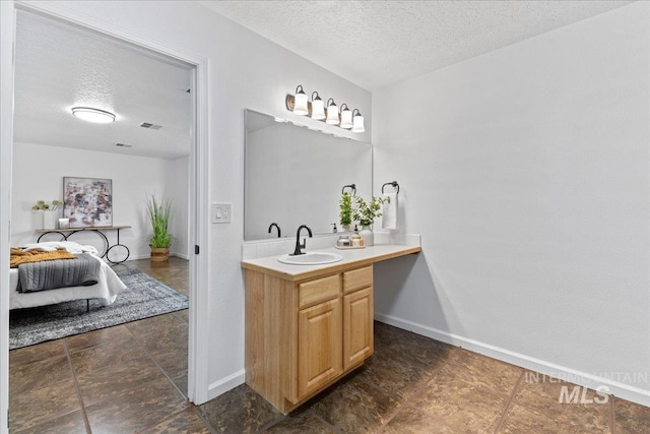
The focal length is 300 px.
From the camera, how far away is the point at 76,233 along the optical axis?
5773 millimetres

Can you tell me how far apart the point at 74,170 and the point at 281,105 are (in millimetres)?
5672

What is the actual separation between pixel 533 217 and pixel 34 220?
24.5ft

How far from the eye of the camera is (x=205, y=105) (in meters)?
1.77

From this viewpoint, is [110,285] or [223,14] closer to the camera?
[223,14]

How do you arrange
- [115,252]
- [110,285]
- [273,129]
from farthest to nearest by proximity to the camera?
[115,252]
[110,285]
[273,129]

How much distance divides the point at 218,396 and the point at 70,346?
1.63 metres

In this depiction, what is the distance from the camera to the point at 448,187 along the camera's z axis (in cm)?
252

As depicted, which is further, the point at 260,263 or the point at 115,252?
the point at 115,252

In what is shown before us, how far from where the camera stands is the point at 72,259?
3234 millimetres

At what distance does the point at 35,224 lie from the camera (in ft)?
17.6

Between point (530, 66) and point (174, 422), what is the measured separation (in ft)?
10.5

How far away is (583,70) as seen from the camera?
75.3 inches

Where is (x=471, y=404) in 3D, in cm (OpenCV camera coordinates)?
(87, 111, 176)

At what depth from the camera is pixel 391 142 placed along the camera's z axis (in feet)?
9.52

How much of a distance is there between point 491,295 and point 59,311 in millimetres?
4373

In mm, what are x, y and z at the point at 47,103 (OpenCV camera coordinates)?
(-3074, -1259, 3283)

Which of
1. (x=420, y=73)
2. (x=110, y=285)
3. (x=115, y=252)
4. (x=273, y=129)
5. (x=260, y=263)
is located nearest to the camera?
(x=260, y=263)

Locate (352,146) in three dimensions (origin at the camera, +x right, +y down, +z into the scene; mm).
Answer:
(274, -688, 2914)

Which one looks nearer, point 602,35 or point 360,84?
point 602,35

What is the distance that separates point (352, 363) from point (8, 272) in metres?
1.82

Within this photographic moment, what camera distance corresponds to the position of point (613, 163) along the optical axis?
1830mm

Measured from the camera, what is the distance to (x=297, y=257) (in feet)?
6.84
